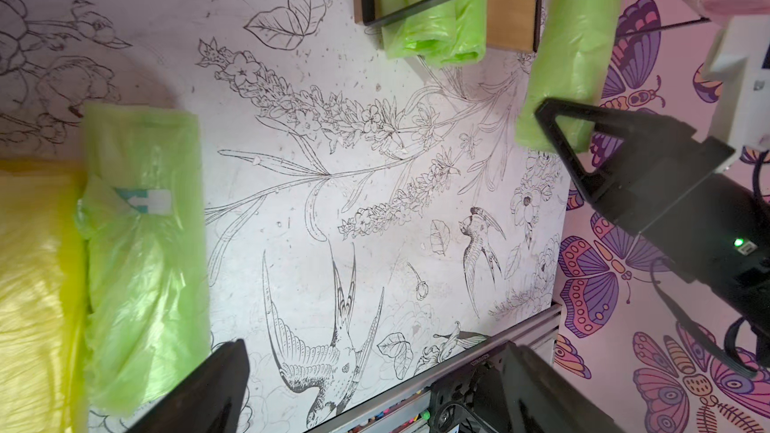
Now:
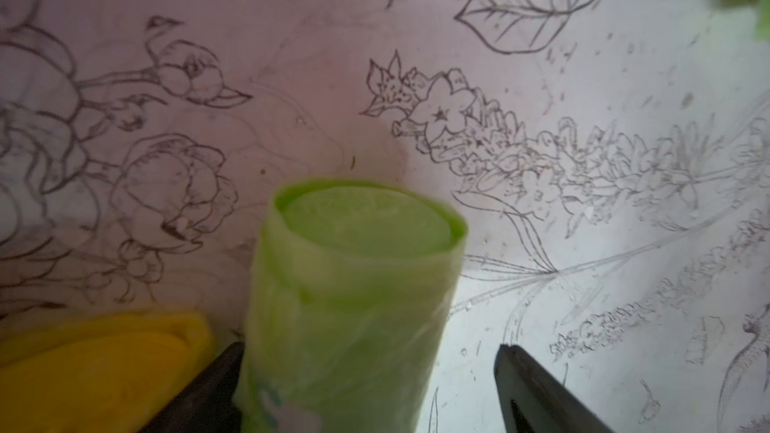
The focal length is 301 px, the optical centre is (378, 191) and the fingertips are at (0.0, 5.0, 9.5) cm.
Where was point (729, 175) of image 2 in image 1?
[415, 131]
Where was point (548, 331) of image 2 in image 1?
[334, 216]
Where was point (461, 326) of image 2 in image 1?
[274, 204]
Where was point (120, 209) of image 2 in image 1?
[42, 93]
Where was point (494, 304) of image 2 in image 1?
[293, 191]
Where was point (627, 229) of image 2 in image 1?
[366, 154]
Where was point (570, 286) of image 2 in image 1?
[341, 185]
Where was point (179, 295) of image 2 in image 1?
[72, 155]
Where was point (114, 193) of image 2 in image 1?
[39, 83]
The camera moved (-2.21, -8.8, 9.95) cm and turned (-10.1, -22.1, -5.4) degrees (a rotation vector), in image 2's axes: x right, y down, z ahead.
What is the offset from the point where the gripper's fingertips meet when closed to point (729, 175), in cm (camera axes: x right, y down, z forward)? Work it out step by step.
Match in image 1: (415, 131)
Lens distortion: small
Without the rotation = (415, 131) rotated by (10.1, 22.1, 5.4) degrees = (562, 70)
Shift in x = 562 - 729 = -167 px
Pixels from centre = 562 - 378 = 184 px
Depth = (focal length * move right - pixels from centre * move ahead) / shift = (301 * (-2.21) - 184 * 9.95) / (-167) = (-665.21 - 1830.8) / (-167) = -2496.01 / (-167) = 14.9 cm
Right of the camera = (x - centre x) * depth / focal length = (729 - 378) * 14.9 / 301 = 17.4 cm
Down from the camera = (y - centre y) * depth / focal length = (175 - 191) * 14.9 / 301 = -0.8 cm
From the fingertips = (right, down, depth) - fingertips = (17.4, -0.8, 14.9) - (0.0, 5.0, 9.5) = (17.4, -5.8, 5.4) cm
Would the fingertips close on that exact spot? no
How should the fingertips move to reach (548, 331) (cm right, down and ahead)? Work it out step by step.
Match in image 1: (334, 216)
Lens distortion: small
Without the rotation = (334, 216) rotated by (10.1, 22.1, 5.4) degrees = (452, 163)
Shift in y = 163 - 331 = -168 px
Pixels from centre = 163 - 191 = -28 px
Depth = (focal length * move down - pixels from centre * move ahead) / shift = (301 * (-8.8) - (-28) * 9.95) / (-168) = (-2648.8 - (-278.6)) / (-168) = -2370.2 / (-168) = 14.1 cm
Right of the camera ≈ 8.0 cm
Down from the camera ≈ 6.2 cm
From the fingertips = (right, down, depth) - fingertips = (8.0, 6.2, 14.1) - (0.0, 5.0, 9.5) = (8.0, 1.2, 4.6) cm
Would the fingertips close on that exact spot? no
